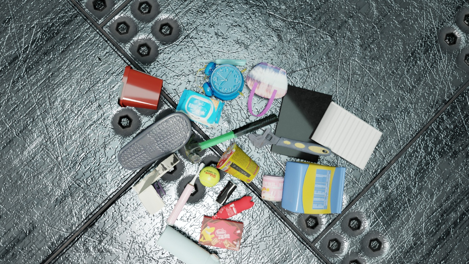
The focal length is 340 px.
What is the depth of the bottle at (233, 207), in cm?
107.7
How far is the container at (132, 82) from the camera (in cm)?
102.2
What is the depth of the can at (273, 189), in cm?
107.8
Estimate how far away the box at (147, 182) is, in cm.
99.2
